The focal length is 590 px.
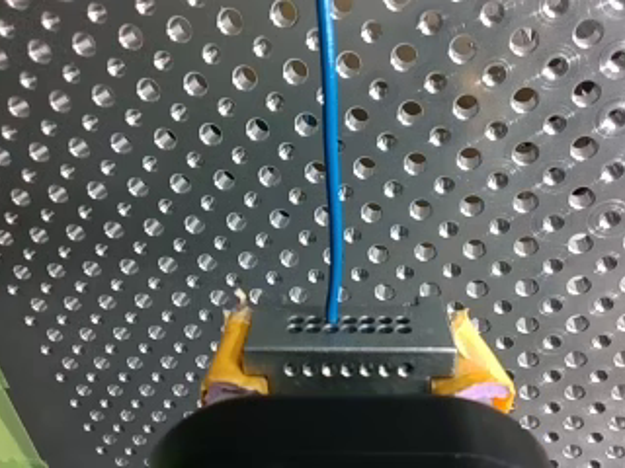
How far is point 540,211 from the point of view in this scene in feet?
0.737

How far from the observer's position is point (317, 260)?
25.9 centimetres

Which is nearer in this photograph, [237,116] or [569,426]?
[237,116]

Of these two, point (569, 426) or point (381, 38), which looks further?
point (569, 426)

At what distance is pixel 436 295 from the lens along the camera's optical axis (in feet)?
0.846

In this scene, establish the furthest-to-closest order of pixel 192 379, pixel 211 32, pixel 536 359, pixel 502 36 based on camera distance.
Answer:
pixel 192 379
pixel 536 359
pixel 211 32
pixel 502 36

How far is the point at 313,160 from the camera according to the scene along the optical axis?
0.234m

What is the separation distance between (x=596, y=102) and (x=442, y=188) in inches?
2.44

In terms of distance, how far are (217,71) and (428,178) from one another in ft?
0.295

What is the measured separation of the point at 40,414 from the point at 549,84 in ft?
1.090

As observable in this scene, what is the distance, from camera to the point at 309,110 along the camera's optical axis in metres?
0.224

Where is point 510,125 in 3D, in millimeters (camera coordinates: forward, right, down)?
(211, 72, -39)

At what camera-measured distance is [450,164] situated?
22.3 centimetres

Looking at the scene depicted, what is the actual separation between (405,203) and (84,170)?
13.9 centimetres

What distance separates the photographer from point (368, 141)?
22.6 centimetres

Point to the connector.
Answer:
(350, 338)

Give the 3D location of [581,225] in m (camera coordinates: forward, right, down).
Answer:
(0.224, 0.104, -0.003)

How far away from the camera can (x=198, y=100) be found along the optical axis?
0.232 m
